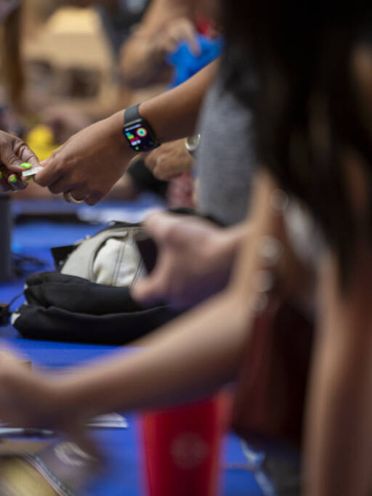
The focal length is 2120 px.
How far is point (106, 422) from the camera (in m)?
3.278
